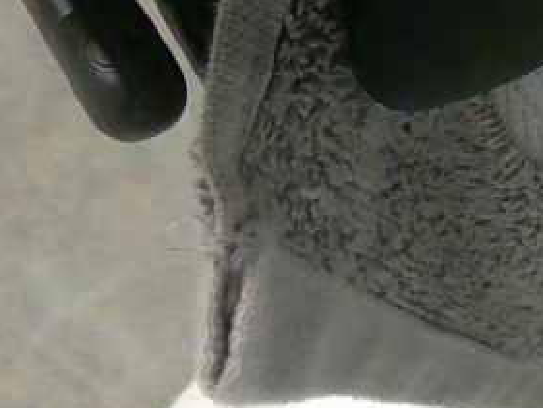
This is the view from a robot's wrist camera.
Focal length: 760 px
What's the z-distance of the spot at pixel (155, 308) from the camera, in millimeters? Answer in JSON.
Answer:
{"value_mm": 678}
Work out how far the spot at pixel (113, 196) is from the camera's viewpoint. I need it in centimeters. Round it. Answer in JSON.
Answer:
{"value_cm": 65}
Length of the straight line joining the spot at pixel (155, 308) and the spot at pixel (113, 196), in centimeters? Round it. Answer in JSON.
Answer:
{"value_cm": 11}
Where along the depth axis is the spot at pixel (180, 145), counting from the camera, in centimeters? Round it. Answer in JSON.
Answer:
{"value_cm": 64}
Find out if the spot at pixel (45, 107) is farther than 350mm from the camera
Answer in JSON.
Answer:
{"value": true}
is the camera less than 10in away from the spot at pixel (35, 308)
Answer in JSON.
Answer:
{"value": false}
